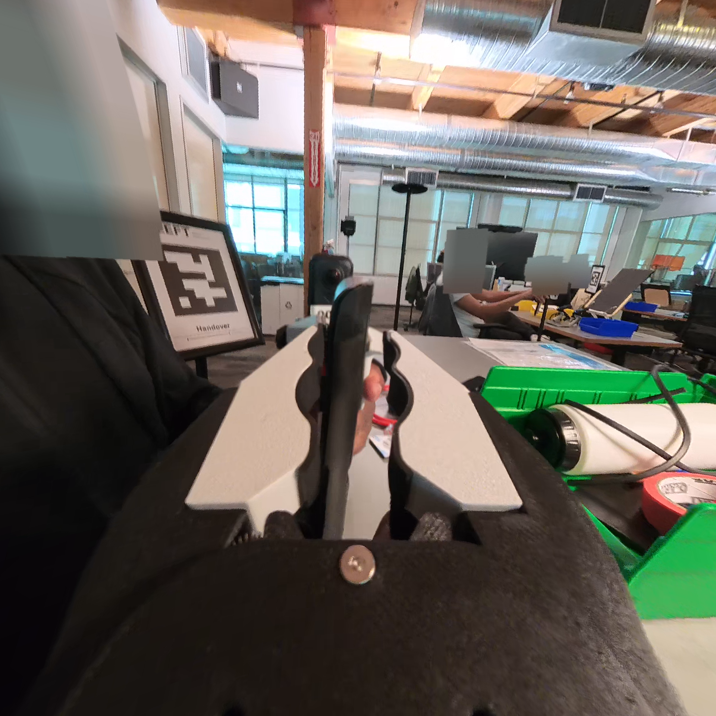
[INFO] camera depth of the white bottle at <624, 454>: 29 centimetres
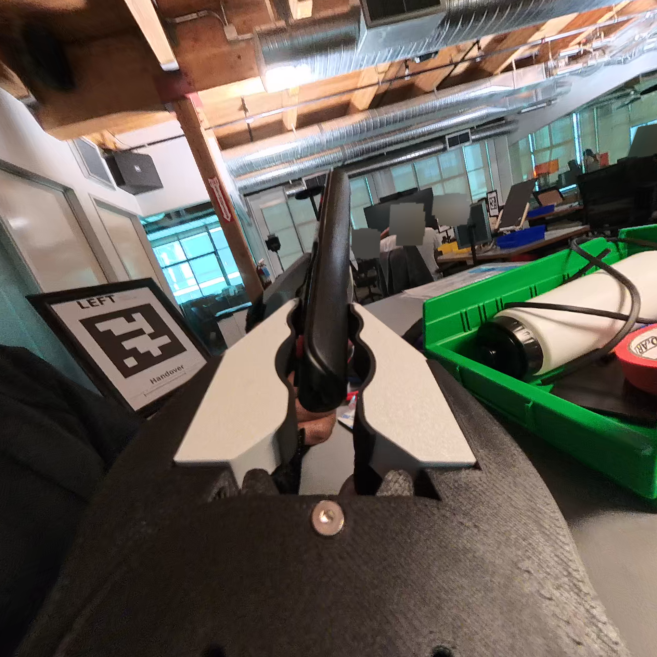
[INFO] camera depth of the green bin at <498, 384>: 21 centimetres
